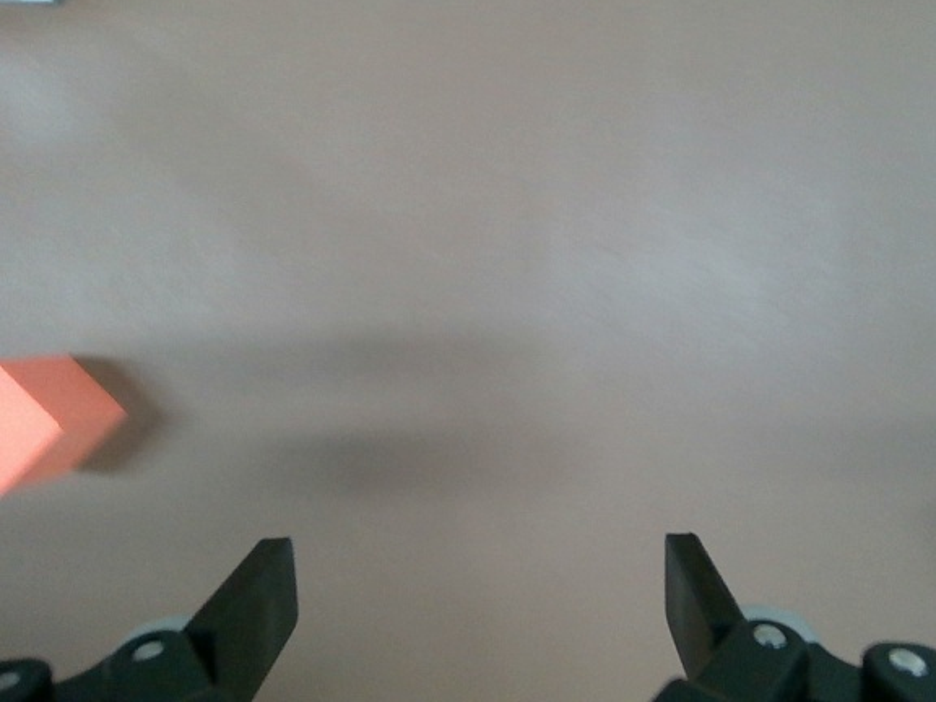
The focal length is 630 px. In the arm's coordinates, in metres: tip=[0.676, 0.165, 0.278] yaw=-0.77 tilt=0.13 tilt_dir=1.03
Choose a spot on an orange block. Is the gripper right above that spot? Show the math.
Orange block: pixel (41, 420)
Where the gripper would land: (517, 401)
Error right in the image ≈ -0.293 m
Error up in the image ≈ 0.000 m
Image right, in the arm's axes = (cos(yaw), sin(yaw)) = (cos(-0.77), sin(-0.77)) = (0.718, -0.696)
Image up, in the arm's axes = (-sin(yaw), cos(yaw)) = (0.696, 0.718)
Move = error right × image right + error up × image up = -0.293 × (0.718, -0.696) + 0.000 × (0.696, 0.718) = (-0.210, 0.204) m
Target = tip + move = (0.676, 0.165) + (-0.210, 0.204) = (0.466, 0.369) m
Length of the move = √((-0.210)² + 0.204²) = 0.293 m
Lined up (within 0.02 m)? 0.293 ≥ 0.02, so no
